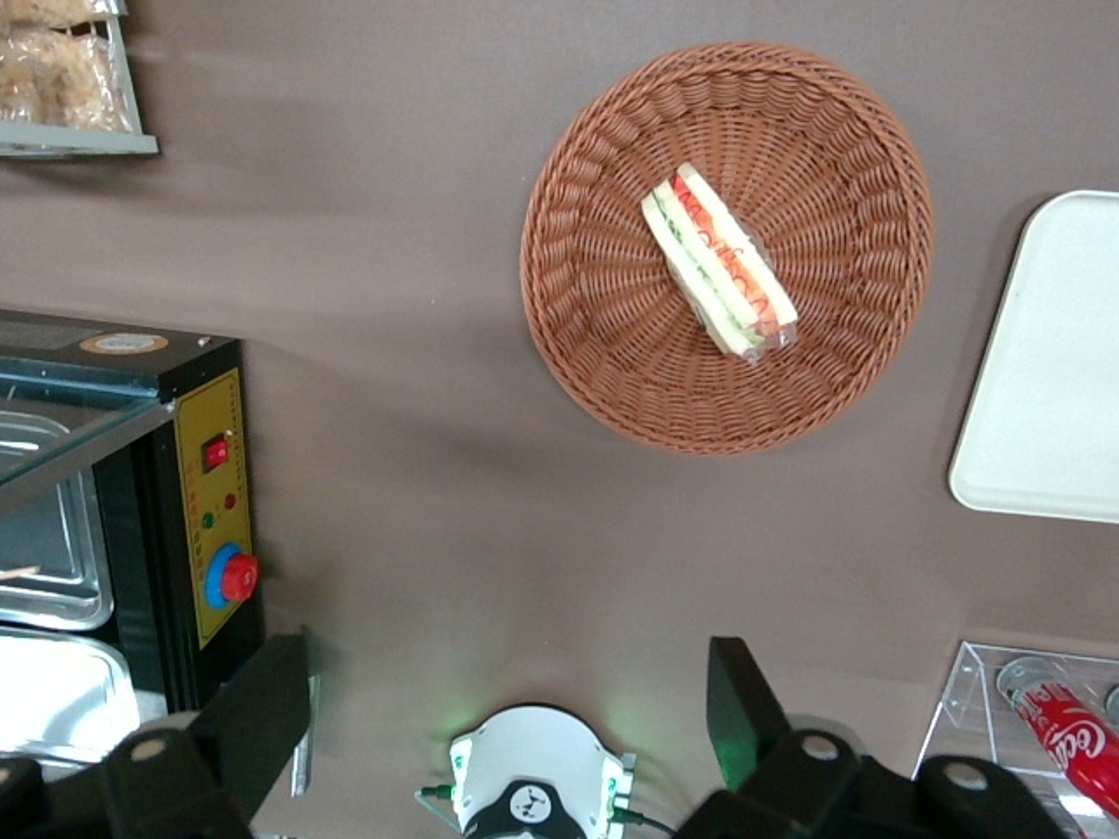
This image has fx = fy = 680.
From this vantage point, how far off is the basket? Approx. 49.5 cm.
Width across the basket, please. Approx. 29.0 cm.
